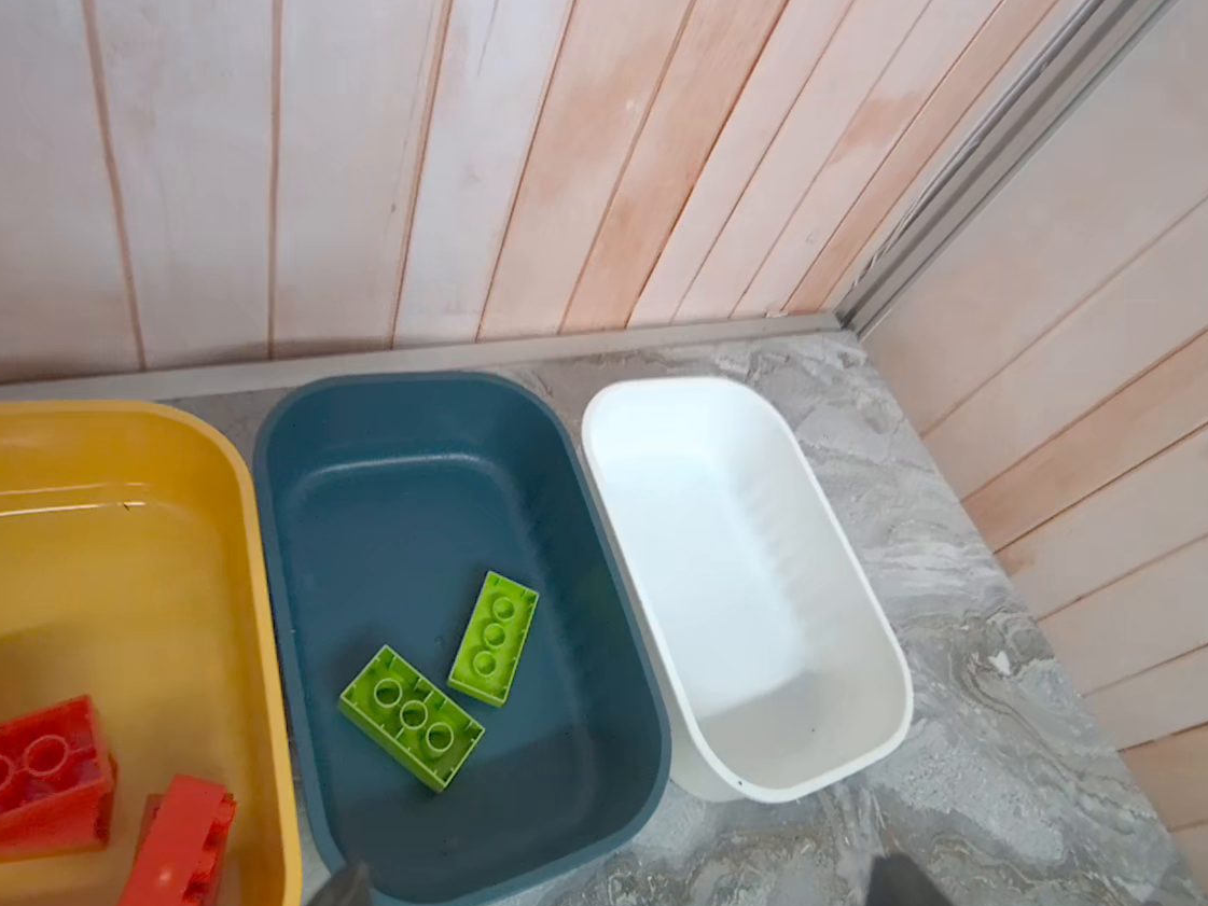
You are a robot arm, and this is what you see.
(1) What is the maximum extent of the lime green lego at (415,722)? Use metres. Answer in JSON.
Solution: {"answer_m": 0.064}
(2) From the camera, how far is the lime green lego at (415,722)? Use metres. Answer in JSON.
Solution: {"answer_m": 0.353}
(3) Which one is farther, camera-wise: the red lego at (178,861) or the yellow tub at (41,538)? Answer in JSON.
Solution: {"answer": "yellow tub"}
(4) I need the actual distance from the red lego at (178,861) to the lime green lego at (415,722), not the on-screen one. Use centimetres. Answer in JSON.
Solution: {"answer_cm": 11.3}
